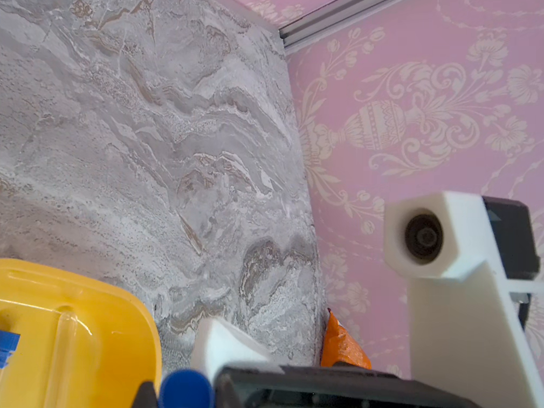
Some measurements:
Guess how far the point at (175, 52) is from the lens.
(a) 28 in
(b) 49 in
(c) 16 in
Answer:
(c)
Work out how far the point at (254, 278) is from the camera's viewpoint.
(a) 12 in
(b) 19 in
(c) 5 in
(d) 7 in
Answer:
(b)
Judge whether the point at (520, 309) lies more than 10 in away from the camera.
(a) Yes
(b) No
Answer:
(b)
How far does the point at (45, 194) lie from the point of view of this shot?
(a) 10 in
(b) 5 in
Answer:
(a)
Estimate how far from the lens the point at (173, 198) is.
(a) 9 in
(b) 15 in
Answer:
(b)
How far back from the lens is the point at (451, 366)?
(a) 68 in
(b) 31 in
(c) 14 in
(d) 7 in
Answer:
(d)
